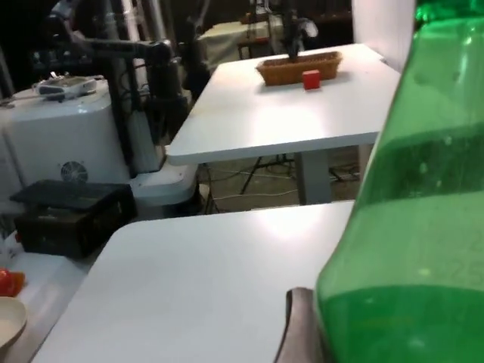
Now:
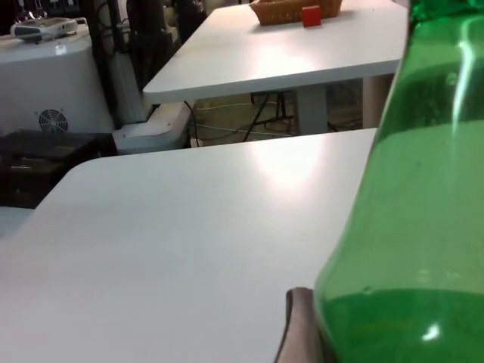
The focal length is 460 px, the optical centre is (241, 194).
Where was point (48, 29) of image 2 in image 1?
[70, 89]
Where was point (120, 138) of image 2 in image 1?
[136, 187]
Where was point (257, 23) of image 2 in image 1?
[262, 82]
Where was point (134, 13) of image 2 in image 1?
[154, 80]
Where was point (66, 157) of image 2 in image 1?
[90, 208]
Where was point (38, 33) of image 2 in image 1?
[62, 93]
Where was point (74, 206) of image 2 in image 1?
[122, 267]
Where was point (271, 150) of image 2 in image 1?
[284, 216]
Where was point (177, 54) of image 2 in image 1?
[190, 114]
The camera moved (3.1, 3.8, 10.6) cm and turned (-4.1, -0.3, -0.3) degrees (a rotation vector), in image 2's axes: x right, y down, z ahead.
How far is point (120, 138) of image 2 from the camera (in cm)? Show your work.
Same point in image 1: (136, 187)
Lens distortion: small
Without the rotation = (136, 187) rotated by (4.1, 0.3, 0.3) degrees = (138, 153)
Shift in x = 138 - 120 = 18 px
Pixels from centre = 138 - 241 = -103 px
Depth = (focal length * move right - pixels from centre * move ahead) / shift = (460 * 3.1 - (-103) * 10.6) / 18 = (1426 - (-1091.8)) / 18 = 2517.8 / 18 = 139.9 cm
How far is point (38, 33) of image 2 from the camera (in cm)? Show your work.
Same point in image 1: (62, 93)
Lens distortion: small
Without the rotation = (62, 93) rotated by (4.1, 0.3, 0.3) degrees = (62, 57)
Shift in x = 62 - 38 = 24 px
Pixels from centre = 62 - 241 = -179 px
Depth = (focal length * move right - pixels from centre * move ahead) / shift = (460 * 3.1 - (-179) * 10.6) / 24 = (1426 - (-1897.4)) / 24 = 3323.4 / 24 = 138.5 cm
